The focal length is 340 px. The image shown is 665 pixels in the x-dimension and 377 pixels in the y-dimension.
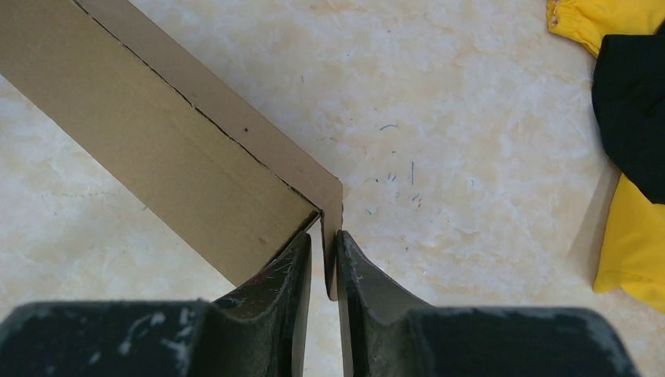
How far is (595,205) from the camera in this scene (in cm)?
37.1

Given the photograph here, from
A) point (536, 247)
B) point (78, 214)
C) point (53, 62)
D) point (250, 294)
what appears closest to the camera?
point (250, 294)

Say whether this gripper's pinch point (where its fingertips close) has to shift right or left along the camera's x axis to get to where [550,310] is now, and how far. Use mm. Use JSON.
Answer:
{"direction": "right", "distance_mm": 26}

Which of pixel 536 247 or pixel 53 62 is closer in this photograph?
pixel 53 62

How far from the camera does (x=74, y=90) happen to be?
0.160 m

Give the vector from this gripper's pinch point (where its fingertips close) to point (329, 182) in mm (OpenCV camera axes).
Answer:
(3, -24, 4)

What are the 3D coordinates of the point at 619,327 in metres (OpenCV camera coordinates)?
(0.307, 0.146, 0.359)

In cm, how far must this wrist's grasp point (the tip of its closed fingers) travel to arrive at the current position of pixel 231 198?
4.8

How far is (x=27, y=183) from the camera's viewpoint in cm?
32.7

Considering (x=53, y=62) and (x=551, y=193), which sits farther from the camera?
(x=551, y=193)

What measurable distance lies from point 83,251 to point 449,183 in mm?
373

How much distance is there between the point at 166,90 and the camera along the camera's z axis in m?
0.159

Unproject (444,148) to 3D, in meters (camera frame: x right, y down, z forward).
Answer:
(0.120, -0.046, 0.364)

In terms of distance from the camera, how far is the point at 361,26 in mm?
370

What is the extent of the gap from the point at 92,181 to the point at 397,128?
31.3 cm

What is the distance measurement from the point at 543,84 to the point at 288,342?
42.7cm

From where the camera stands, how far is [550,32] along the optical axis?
38.8 cm

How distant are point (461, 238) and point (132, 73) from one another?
320 mm

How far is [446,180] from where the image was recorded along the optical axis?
36.0 centimetres

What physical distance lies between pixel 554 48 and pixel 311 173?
0.387 m

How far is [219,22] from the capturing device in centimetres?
35.8

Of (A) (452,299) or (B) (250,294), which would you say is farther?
(A) (452,299)

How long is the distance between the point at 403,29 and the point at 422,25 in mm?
22

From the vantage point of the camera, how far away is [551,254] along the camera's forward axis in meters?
0.361

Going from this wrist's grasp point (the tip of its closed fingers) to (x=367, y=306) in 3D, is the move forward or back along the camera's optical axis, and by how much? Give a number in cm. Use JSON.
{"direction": "back", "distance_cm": 7.8}

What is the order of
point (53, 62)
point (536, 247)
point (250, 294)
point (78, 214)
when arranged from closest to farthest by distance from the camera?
point (250, 294) < point (53, 62) < point (78, 214) < point (536, 247)

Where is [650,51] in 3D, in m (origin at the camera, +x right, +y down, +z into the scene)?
(0.342, -0.150, 0.362)
